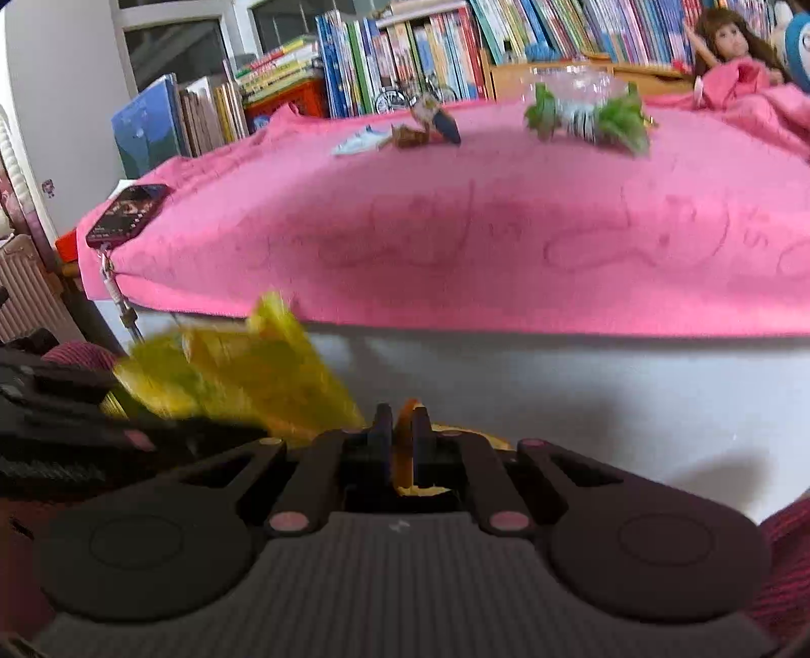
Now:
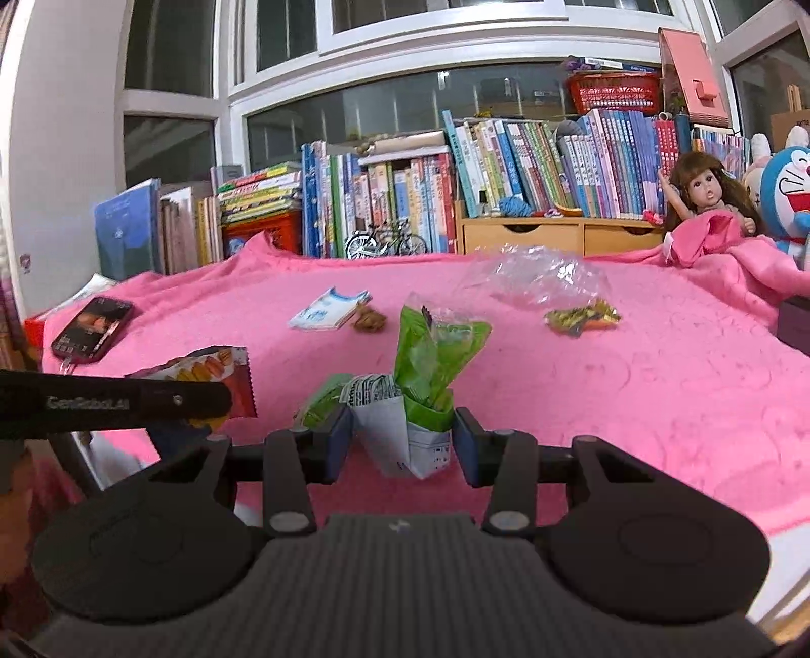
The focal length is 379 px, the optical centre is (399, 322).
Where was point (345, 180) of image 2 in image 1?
[364, 43]
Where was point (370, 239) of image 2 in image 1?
[397, 94]
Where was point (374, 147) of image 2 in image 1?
[390, 10]
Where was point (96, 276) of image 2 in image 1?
[122, 181]
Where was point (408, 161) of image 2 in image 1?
[427, 18]
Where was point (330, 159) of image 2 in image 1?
[347, 26]
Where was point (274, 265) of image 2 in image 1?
[303, 132]
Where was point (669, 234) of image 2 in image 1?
[699, 79]
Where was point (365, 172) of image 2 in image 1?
[384, 34]
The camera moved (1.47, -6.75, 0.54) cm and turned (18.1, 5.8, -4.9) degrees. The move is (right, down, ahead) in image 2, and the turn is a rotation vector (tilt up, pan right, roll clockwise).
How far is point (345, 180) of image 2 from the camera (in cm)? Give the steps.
Match in image 1: (364, 43)
Lens distortion: too large to triangulate
Depth: about 82.6 cm
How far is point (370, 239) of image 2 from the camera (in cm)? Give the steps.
Match in image 1: (397, 94)
Lens distortion: too large to triangulate
Depth: about 82.9 cm
